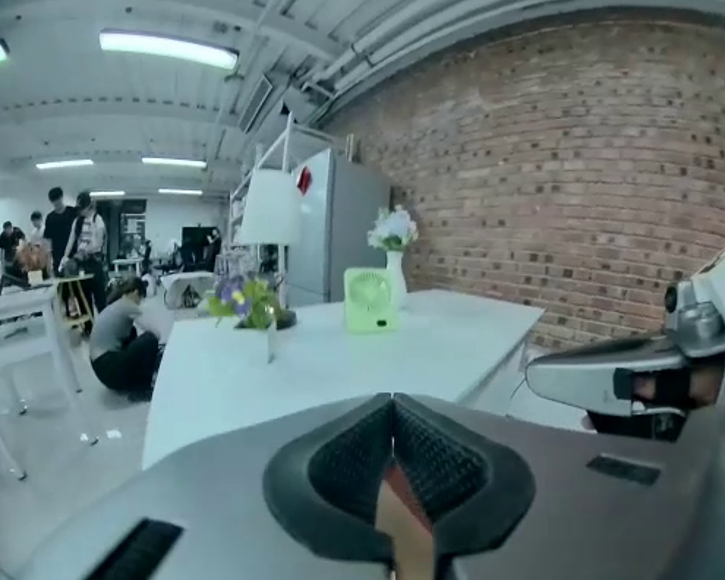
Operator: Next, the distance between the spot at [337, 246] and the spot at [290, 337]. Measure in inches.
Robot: 34.7
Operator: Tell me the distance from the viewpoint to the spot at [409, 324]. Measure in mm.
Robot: 639
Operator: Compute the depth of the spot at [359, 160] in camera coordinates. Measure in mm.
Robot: 1856
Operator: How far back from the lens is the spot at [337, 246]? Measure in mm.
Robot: 1320
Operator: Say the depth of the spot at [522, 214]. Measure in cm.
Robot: 94.1
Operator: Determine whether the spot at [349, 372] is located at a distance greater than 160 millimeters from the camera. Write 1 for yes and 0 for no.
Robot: 1
